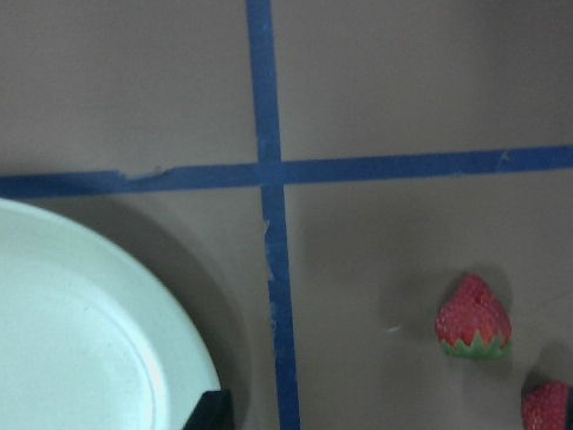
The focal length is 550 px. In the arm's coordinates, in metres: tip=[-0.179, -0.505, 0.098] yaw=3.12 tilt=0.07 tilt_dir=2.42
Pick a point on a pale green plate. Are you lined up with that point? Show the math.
Pale green plate: at (92, 369)
Going straight down, the gripper lands at: (376, 305)
Gap right in the image ≈ -0.127 m
Gap up in the image ≈ -0.025 m
Image right, in the arm's axes = (cos(yaw), sin(yaw)) = (cos(3.12), sin(3.12)) = (-1.000, 0.022)
Image up, in the arm's axes = (-sin(yaw), cos(yaw)) = (-0.022, -1.000)
Move = gap right × image right + gap up × image up = -0.127 × (-1.000, 0.022) + (-0.025) × (-0.022, -1.000) = (0.128, 0.022) m
New position = tip + move = (-0.179, -0.505) + (0.128, 0.022) = (-0.051, -0.483) m
Distance to move = √(0.128² + 0.022²) = 0.130 m
Lined up (within 0.02 m)? 0.130 ≥ 0.02, so no
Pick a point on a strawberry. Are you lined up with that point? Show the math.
Strawberry: at (473, 326)
Going straight down, the gripper lands at: (376, 305)
Gap right in the image ≈ 0.037 m
Gap up in the image ≈ -0.001 m
Image right, in the arm's axes = (cos(yaw), sin(yaw)) = (cos(3.12), sin(3.12)) = (-1.000, 0.022)
Image up, in the arm's axes = (-sin(yaw), cos(yaw)) = (-0.022, -1.000)
Move = gap right × image right + gap up × image up = 0.037 × (-1.000, 0.022) + (-0.001) × (-0.022, -1.000) = (-0.037, 0.002) m
New position = tip + move = (-0.179, -0.505) + (-0.037, 0.002) = (-0.216, -0.503) m
Distance to move = √((-0.037)² + 0.002²) = 0.037 m
Lined up (within 0.02 m)? 0.037 ≥ 0.02, so no
